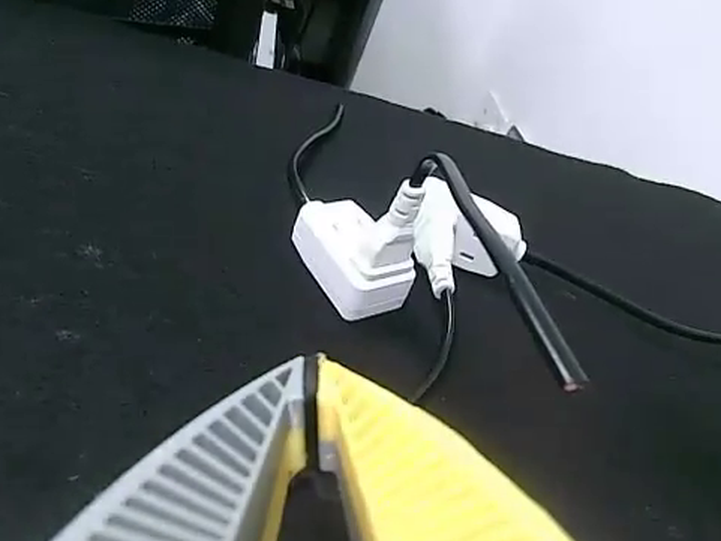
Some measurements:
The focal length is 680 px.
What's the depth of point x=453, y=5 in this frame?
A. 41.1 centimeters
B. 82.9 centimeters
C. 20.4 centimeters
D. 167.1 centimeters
D. 167.1 centimeters
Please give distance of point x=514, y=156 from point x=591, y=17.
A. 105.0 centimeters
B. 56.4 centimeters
A. 105.0 centimeters
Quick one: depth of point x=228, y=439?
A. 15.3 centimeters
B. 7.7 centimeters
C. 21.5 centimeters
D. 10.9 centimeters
D. 10.9 centimeters
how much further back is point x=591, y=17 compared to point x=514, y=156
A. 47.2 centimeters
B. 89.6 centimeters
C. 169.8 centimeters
B. 89.6 centimeters
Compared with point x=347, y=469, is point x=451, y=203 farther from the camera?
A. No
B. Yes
B. Yes
